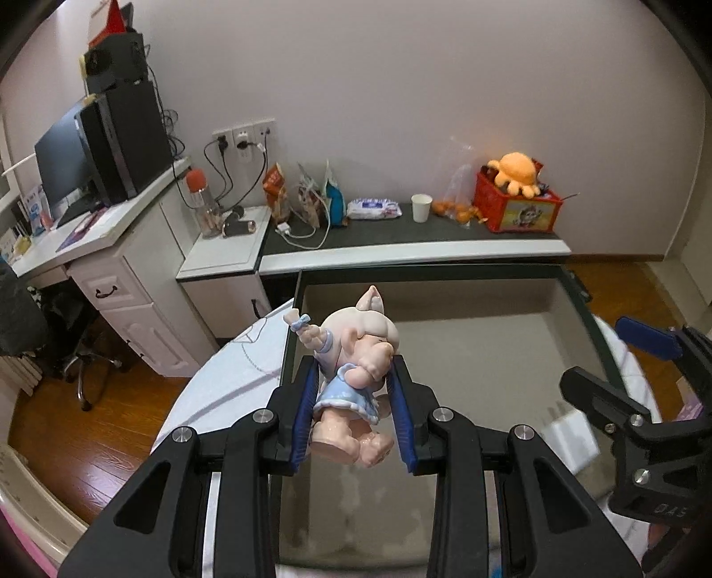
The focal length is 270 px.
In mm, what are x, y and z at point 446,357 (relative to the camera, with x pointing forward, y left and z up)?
(232, -87, -59)

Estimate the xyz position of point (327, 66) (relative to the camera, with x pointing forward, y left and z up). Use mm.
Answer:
(667, 72, 739)

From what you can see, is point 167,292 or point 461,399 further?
point 167,292

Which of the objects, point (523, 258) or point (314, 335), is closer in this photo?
point (314, 335)

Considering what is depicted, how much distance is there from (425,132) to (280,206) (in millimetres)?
595

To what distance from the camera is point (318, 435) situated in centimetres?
8.3

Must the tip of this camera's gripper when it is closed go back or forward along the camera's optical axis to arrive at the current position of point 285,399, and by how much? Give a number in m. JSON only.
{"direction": "back", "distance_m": 0.042}

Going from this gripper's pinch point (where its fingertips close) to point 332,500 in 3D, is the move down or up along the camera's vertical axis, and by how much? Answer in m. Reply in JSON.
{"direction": "down", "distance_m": 0.113}

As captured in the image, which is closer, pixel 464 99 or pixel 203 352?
pixel 464 99

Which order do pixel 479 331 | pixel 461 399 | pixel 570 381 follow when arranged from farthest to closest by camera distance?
pixel 479 331, pixel 461 399, pixel 570 381

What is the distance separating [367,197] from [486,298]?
0.855 metres

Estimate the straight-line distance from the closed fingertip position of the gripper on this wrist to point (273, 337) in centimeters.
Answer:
15.2

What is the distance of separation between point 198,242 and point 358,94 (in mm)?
774

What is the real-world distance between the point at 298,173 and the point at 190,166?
438 millimetres

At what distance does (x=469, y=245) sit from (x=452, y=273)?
2.275 ft

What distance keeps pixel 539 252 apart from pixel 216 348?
1316 millimetres

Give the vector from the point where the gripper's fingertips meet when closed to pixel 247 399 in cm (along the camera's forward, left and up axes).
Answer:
(8.4, 8.8, -5.8)

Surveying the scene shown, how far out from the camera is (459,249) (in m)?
0.837

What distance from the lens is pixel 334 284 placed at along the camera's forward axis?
24.9cm

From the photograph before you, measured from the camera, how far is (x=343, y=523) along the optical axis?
14.1 cm

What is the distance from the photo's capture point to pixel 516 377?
0.687 feet

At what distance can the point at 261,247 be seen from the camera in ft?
2.827

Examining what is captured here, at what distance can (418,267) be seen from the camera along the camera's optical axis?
24.1 cm

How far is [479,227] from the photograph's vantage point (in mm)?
921

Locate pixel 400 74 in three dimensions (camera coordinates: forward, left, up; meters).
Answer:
(0.692, -0.170, 0.727)

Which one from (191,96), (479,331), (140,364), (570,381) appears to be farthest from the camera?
(140,364)

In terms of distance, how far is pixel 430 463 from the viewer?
0.064 meters
